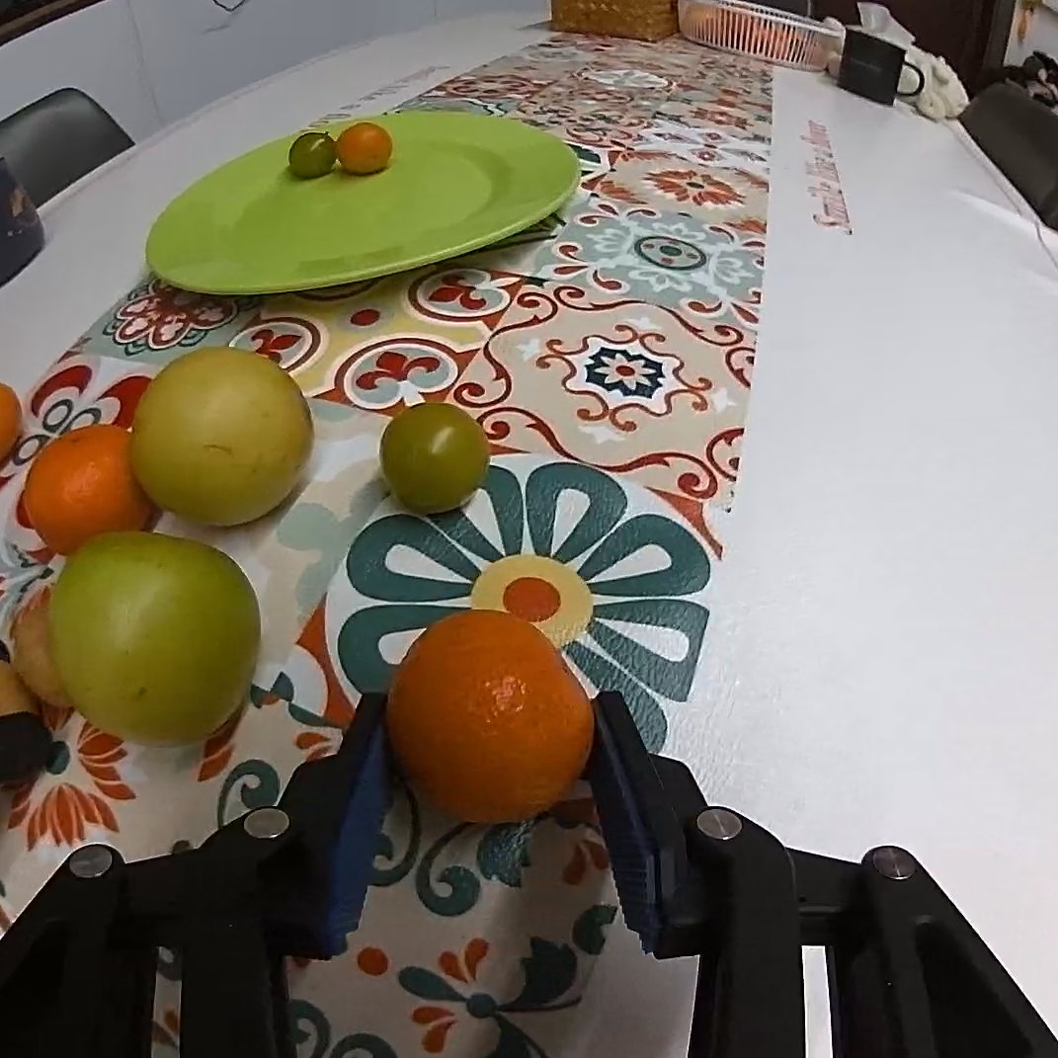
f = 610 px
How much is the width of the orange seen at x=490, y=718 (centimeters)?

It measures about 3.6 cm.

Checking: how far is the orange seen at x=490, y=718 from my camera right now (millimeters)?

I'd estimate 99 mm.

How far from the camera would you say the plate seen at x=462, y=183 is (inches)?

Depth: 10.7 in.

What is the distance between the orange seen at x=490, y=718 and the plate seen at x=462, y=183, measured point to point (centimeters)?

Close to 27.6 cm.

